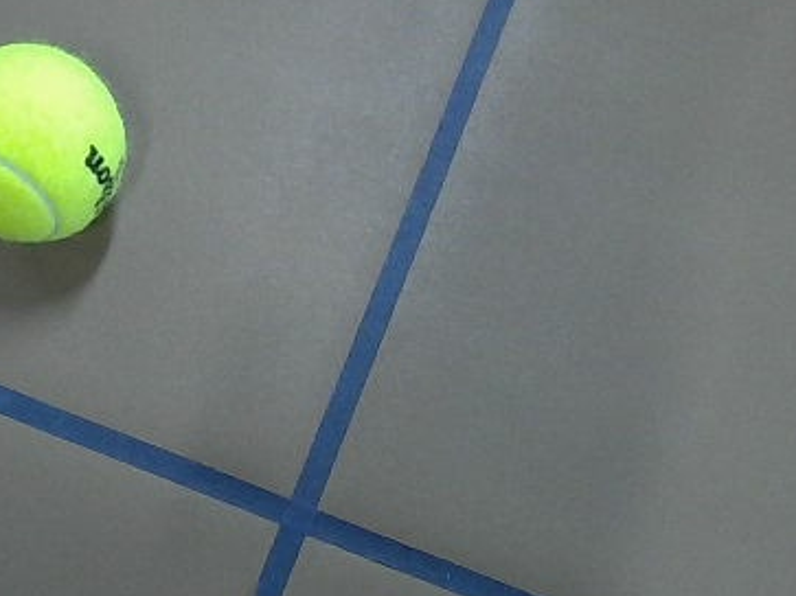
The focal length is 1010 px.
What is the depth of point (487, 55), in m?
0.408
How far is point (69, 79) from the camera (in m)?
0.338
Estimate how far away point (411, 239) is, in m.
0.391
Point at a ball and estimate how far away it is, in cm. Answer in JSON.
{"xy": [27, 121], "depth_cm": 33.0}
